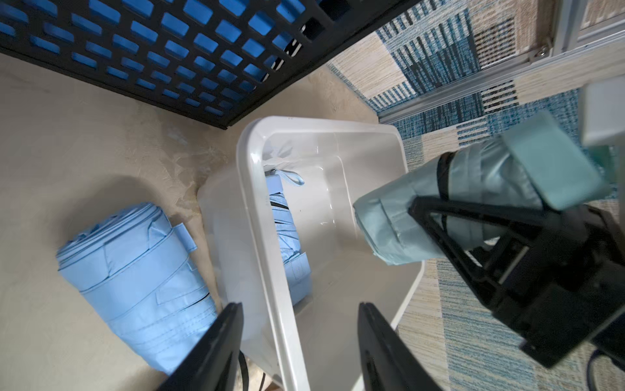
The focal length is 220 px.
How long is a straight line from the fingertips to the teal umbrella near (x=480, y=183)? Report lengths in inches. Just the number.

6.0

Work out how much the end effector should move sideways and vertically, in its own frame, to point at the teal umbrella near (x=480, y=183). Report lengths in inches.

5.1 right, then 0.8 up

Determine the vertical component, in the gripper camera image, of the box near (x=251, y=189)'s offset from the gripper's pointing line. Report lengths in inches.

1.1 up

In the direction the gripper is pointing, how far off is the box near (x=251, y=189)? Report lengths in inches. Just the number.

2.2

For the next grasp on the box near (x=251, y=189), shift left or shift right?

left

